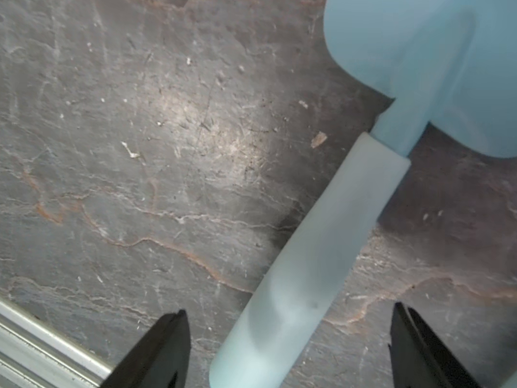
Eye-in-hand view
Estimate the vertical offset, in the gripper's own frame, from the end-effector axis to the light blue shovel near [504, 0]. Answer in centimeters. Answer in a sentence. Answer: The TCP, moving up or down in gripper coordinates to center on the light blue shovel near [504, 0], needs to go 8.4 centimeters up.
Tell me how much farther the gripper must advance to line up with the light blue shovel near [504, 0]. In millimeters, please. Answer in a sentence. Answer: The forward distance from the fingertips along the tool axis to the light blue shovel near [504, 0] is 37 millimeters.
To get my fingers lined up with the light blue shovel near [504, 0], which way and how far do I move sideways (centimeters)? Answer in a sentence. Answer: The left-right offset of the light blue shovel near [504, 0] with respect to the end effector is 6.1 centimeters right.
